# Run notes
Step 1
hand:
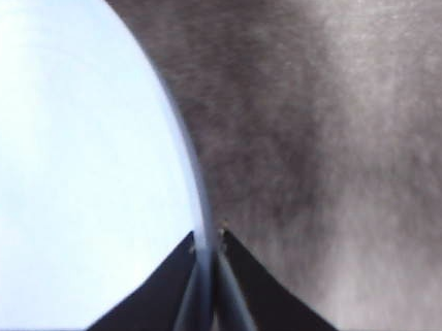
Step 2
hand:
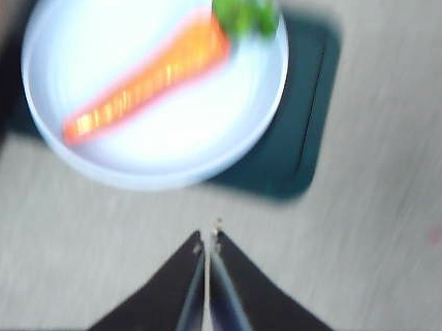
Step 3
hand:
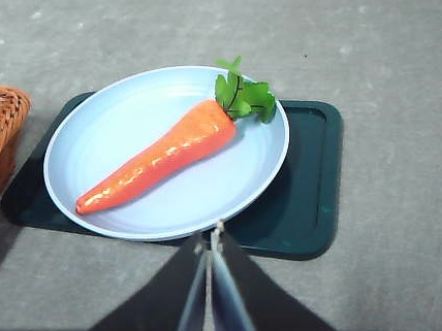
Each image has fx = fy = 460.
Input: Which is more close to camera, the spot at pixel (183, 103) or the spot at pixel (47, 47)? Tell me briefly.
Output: The spot at pixel (183, 103) is nearer the lens.
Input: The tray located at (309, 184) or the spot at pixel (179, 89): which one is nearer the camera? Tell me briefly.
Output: The tray located at (309, 184) is the nearer one.
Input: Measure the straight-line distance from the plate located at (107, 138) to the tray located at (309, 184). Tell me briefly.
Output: That's roughly 17.8 centimetres.
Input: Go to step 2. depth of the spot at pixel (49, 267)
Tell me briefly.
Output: 33.0 centimetres, roughly.
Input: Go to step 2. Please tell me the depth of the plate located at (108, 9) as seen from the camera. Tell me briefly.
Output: 36.8 centimetres.
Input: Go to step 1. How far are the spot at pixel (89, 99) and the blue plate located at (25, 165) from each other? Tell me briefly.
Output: Roughly 4.4 centimetres in a straight line.
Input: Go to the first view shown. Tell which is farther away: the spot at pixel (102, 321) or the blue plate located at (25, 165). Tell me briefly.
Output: Looks like the blue plate located at (25, 165).
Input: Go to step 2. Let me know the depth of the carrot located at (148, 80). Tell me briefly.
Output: It's about 32.9 centimetres away.
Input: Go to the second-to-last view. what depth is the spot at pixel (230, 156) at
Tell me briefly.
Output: Around 32.0 centimetres.
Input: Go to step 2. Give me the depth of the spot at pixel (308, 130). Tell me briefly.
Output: Roughly 35.1 centimetres.
